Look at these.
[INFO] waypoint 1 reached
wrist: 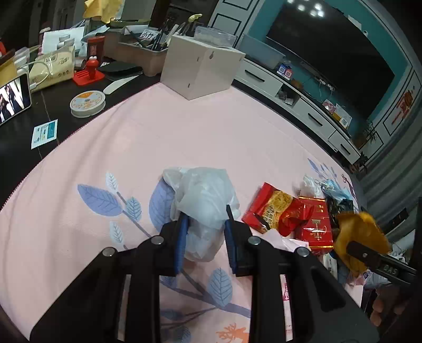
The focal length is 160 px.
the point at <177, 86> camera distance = 29.8 centimetres.
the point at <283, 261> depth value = 6.2 centimetres.
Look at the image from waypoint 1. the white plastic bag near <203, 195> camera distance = 9.6 centimetres.
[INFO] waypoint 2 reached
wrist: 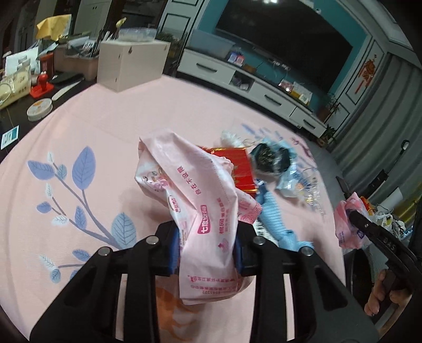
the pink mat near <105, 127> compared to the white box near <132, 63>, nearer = The pink mat.
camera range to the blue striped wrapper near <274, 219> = 17.8 centimetres.
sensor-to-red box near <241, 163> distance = 21.8 centimetres.
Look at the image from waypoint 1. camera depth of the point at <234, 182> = 21.5 centimetres.
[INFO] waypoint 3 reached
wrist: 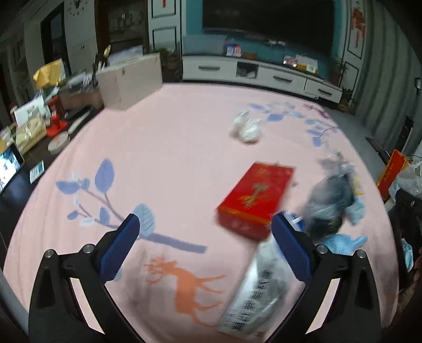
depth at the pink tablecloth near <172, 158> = 23.2 centimetres.
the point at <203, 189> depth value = 19.5 centimetres.
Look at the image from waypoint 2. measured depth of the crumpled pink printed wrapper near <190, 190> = 10.4 centimetres.
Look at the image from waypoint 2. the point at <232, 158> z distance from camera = 22.5 centimetres.
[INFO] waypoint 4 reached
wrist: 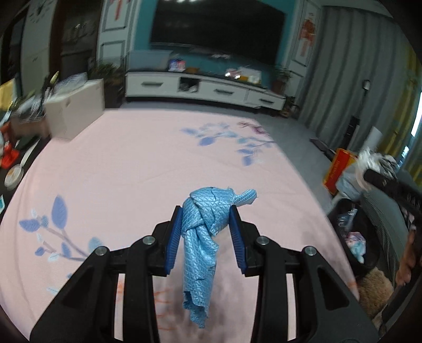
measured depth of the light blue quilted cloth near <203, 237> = 10.0 centimetres.
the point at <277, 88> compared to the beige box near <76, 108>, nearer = The beige box near <76, 108>.
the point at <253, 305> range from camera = 13.9 centimetres.
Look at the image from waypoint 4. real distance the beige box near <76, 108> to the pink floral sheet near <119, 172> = 24.4 centimetres.
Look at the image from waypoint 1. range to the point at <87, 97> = 19.9 centimetres.
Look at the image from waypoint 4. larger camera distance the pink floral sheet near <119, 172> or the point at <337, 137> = The point at <337, 137>.
